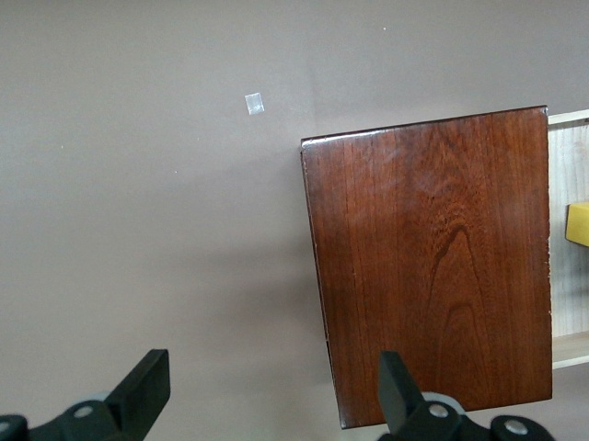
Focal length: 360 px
**Is the distance from the camera to pixel (211, 359) greater than the distance to pixel (397, 279)?**
yes

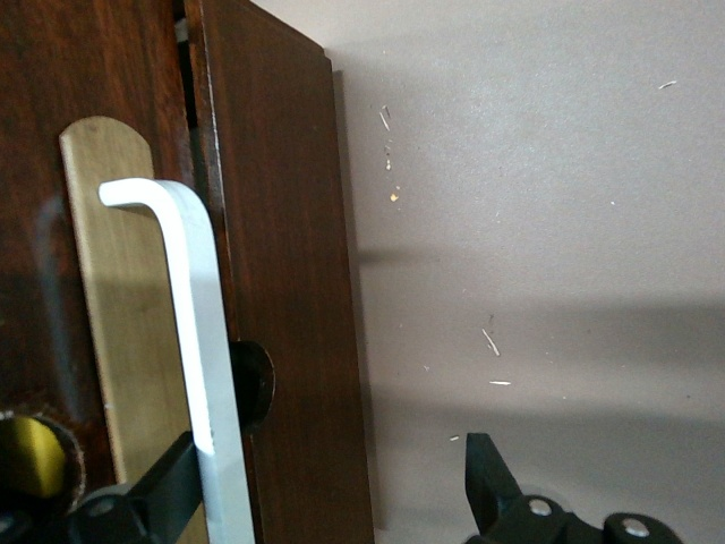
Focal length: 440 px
**Is the distance from the camera to pixel (107, 159) greater than the distance to pixel (674, 289)?**
no

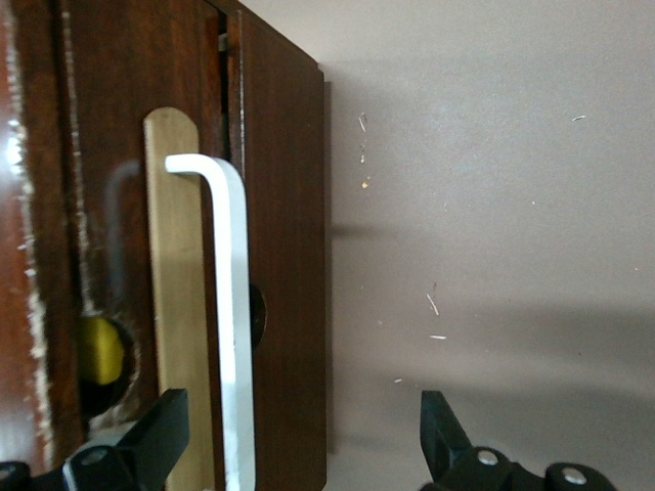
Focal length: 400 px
**Is the distance from the camera to pixel (322, 50) greater than the distance to pixel (195, 446)?**
yes

